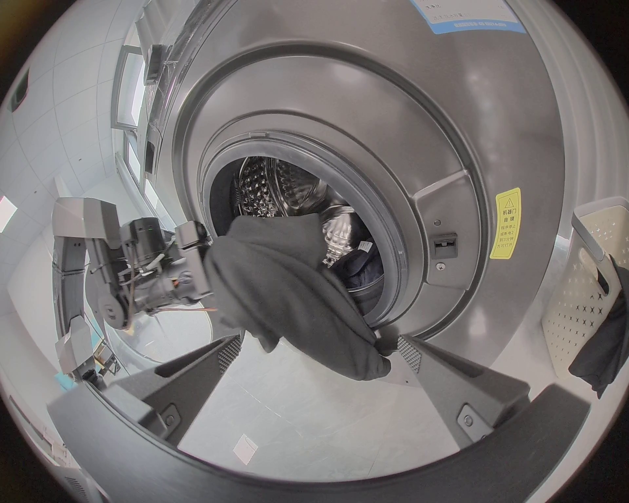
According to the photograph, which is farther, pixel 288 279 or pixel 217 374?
pixel 288 279

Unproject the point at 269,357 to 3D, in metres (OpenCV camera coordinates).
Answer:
(-0.180, 0.417, 0.590)

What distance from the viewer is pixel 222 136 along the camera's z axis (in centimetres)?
14.5

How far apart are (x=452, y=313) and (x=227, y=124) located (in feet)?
1.003

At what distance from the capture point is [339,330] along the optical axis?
8.47 inches

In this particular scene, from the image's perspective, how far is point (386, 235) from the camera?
129 millimetres

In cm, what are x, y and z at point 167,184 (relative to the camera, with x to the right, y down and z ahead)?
(-28.1, -12.7, 24.8)

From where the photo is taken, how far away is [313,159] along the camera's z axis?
11.7 centimetres

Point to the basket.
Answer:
(589, 261)

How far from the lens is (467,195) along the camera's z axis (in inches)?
3.31

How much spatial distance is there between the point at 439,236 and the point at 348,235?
16.58 inches

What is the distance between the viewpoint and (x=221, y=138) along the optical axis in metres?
0.148

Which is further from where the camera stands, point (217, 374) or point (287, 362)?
point (287, 362)

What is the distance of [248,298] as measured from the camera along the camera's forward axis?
0.526 ft

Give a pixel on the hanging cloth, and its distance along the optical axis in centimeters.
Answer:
(294, 295), 18.4 centimeters

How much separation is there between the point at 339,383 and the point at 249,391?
331 millimetres

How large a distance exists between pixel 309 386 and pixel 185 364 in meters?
0.524

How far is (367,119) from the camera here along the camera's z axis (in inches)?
3.33

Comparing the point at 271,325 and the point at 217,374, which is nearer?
the point at 217,374
